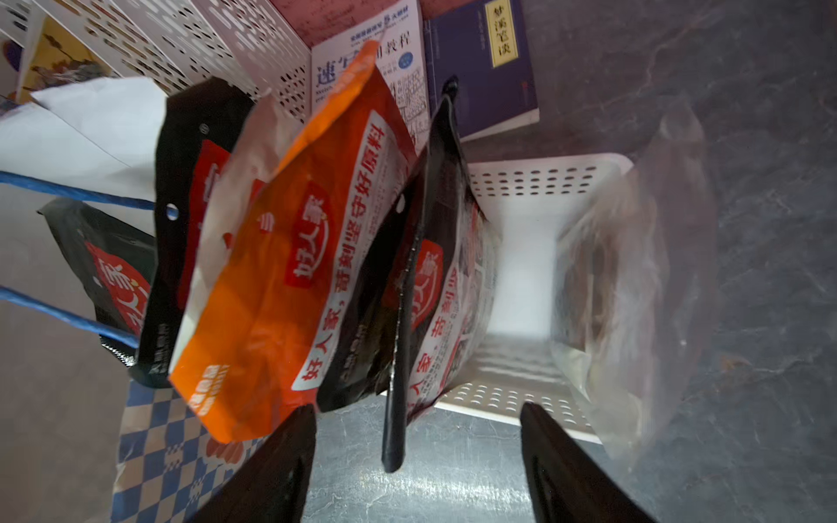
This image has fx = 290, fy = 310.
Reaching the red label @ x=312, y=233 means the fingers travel 51 mm left, 33 mm up and 71 mm forward.
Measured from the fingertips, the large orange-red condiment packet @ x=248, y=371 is 83 mm away.
